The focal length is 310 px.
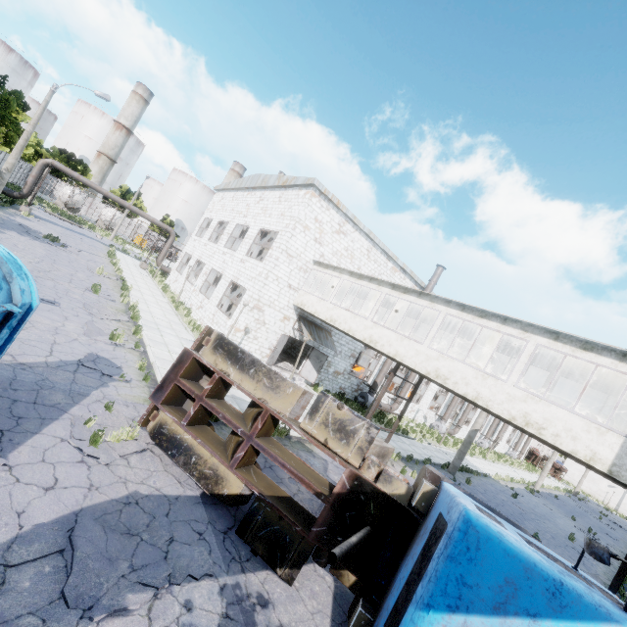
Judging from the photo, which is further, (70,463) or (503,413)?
(503,413)

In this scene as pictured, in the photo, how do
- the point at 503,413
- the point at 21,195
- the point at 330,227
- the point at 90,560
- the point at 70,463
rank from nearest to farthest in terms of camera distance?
the point at 90,560 < the point at 70,463 < the point at 503,413 < the point at 330,227 < the point at 21,195

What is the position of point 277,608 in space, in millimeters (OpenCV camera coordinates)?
(-572, 4726, 5016)

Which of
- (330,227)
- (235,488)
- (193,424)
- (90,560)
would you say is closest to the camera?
(90,560)

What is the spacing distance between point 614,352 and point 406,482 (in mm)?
7071

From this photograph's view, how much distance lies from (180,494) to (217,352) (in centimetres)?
295

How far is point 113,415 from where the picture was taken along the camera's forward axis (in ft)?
24.2

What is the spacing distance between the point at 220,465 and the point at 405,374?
25.0m

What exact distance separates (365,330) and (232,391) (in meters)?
6.52

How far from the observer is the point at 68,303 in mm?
12781

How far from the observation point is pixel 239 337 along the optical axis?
18.4 m

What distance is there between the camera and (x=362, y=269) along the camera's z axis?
22.1m

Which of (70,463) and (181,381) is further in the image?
(181,381)

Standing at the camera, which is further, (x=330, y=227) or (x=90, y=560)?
(x=330, y=227)

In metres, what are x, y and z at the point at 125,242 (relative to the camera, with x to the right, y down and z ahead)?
(-28.22, -10.68, 47.16)

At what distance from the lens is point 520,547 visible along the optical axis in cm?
333

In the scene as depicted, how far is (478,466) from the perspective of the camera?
2739 cm

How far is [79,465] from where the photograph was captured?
18.4ft

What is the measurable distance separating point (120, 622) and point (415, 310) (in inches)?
640

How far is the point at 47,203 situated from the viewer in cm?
4200

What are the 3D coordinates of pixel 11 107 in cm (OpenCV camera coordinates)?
(-2856, -1949, 2962)

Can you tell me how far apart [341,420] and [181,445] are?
3565 mm

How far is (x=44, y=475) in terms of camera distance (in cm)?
507
